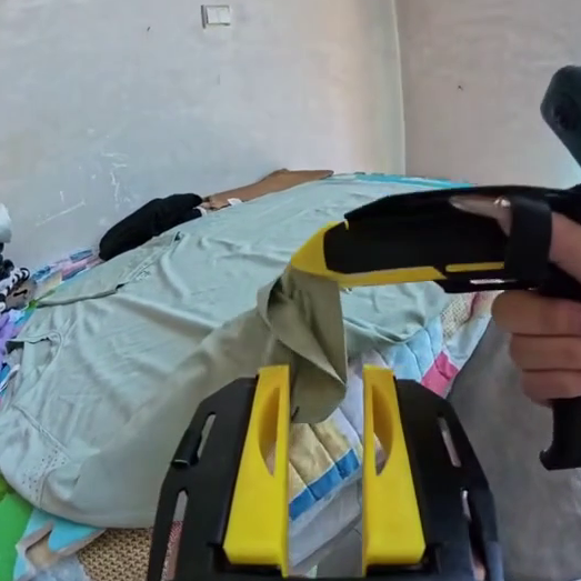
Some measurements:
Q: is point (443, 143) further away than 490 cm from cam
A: nope
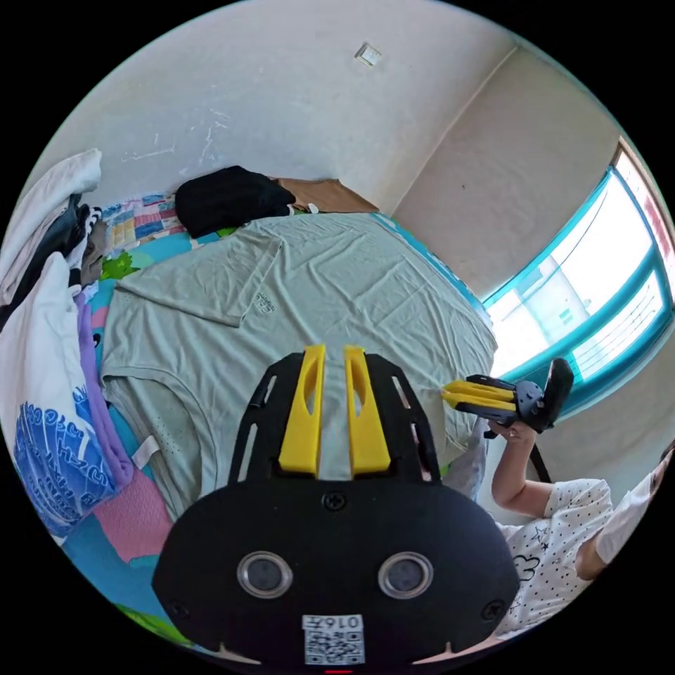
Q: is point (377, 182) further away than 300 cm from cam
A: nope
